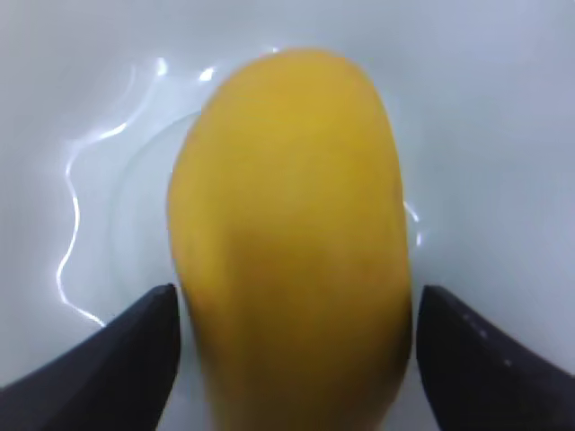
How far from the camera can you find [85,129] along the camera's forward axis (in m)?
0.146

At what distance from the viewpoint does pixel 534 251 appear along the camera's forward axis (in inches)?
5.77

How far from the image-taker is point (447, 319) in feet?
0.326

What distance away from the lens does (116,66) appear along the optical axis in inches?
5.57

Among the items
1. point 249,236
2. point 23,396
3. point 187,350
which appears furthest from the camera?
point 187,350

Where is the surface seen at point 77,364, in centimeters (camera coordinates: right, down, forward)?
(-3.7, 2.9, 7.9)

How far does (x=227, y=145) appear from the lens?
0.100 meters

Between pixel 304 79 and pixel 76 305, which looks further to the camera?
pixel 76 305

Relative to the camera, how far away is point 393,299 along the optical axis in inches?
3.89

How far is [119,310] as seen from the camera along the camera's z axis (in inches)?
5.81

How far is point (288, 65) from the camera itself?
108 millimetres

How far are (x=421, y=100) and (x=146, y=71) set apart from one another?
9.1 cm

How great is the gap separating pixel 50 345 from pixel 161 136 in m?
0.074

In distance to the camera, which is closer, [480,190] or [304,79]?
[304,79]

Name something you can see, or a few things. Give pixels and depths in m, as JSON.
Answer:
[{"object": "mango", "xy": [287, 224], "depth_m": 0.092}]

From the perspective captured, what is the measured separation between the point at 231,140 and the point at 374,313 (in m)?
0.050

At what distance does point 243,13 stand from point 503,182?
0.100m

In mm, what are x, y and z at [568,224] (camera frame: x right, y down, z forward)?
(93, 8, 148)
